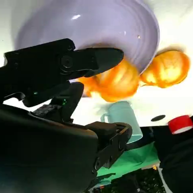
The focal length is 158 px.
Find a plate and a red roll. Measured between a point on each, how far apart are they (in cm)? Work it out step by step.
Plate: pixel (93, 24), depth ≈ 20.2 cm
Red roll: pixel (181, 124), depth ≈ 64.9 cm
Gap in the image plane ≈ 39.6 cm
Depth gap = 64.9 − 20.2 = 44.7 cm
Total distance = √(gap in the image plane² + depth gap²) = √(39.6² + 44.7²) = 59.7 cm
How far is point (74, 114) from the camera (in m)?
0.422
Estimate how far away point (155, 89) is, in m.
0.398
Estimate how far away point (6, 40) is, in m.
0.199
